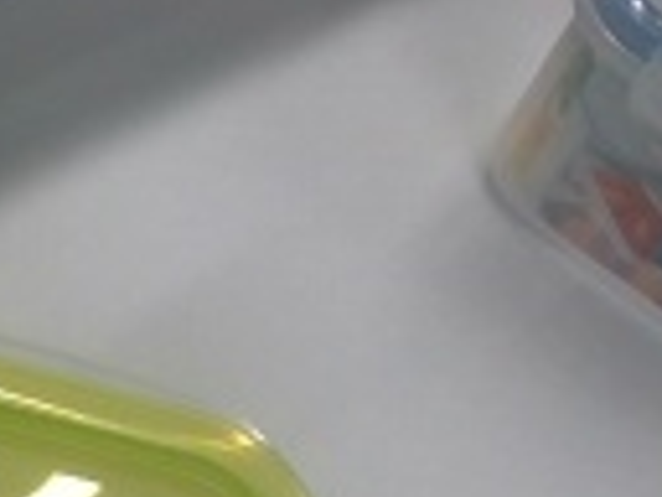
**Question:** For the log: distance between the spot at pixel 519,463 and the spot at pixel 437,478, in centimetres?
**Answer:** ~2.0 cm.

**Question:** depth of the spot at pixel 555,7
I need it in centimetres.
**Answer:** ~31.4 cm.

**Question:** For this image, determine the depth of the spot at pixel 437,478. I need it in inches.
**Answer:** ~8.9 in.

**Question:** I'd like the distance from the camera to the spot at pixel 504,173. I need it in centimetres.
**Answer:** ~27.1 cm.

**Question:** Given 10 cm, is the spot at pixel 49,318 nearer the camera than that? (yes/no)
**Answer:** No.

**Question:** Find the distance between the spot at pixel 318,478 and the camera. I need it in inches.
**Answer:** ~8.6 in.

